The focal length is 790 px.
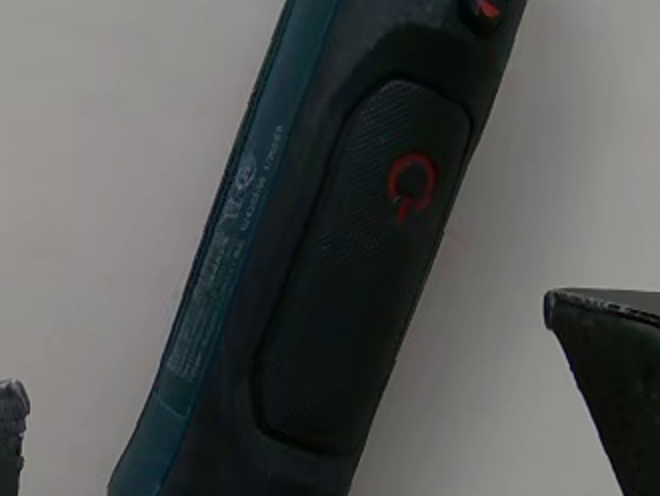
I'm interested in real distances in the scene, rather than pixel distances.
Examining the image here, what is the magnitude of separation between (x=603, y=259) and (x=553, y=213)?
0.012 m

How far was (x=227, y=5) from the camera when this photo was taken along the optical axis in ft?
0.471

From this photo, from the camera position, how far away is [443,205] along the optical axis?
0.117 m

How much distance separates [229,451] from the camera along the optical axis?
0.107m

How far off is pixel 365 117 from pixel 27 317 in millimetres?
72

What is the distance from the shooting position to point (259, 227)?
110mm

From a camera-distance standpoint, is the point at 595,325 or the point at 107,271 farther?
the point at 107,271

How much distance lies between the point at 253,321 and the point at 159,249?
0.126ft

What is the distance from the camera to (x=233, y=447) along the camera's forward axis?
0.107 meters

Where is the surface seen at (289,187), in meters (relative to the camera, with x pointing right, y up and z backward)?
(-0.006, 0.008, -0.110)

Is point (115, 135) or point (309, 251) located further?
point (115, 135)

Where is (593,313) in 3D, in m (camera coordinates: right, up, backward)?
(0.031, -0.008, -0.096)

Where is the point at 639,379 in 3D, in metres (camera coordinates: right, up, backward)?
(0.032, -0.014, -0.085)

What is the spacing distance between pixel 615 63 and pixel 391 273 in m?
0.058

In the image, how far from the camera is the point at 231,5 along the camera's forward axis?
0.144 m

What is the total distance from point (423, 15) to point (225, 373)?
57 mm

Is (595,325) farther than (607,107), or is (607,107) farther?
(607,107)

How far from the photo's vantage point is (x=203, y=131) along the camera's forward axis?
14.1cm

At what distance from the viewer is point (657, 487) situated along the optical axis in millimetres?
82

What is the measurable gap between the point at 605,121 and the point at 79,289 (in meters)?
0.095

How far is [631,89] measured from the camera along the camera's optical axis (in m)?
0.140
